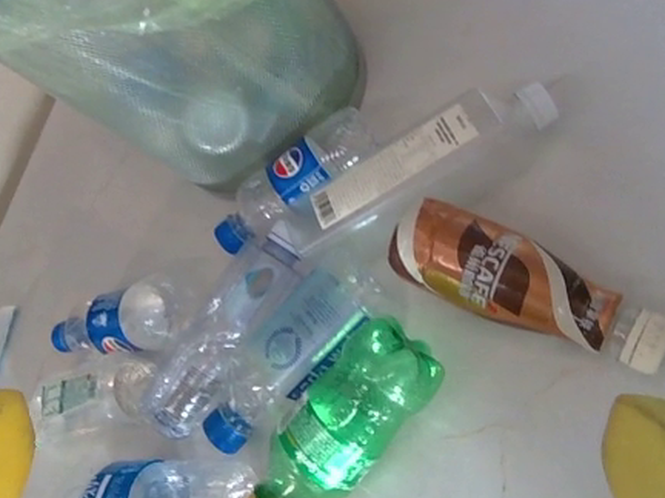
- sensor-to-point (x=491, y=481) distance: 365 millimeters
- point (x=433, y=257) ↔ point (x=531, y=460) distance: 128 millimeters
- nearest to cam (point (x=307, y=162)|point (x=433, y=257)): point (x=433, y=257)
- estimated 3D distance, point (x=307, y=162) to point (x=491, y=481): 253 millimeters
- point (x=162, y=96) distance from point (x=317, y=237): 150 millimeters
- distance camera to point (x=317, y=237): 431 millimeters
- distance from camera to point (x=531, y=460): 359 millimeters
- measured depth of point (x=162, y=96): 421 millimeters
